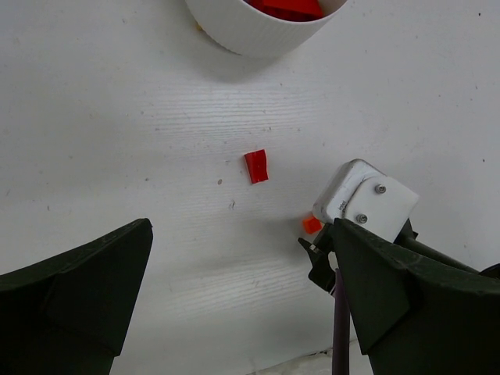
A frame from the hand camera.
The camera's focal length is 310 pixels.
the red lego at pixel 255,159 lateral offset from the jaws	0.4 inches right
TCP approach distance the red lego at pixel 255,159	5.4 inches
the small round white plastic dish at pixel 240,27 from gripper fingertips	7.3 inches
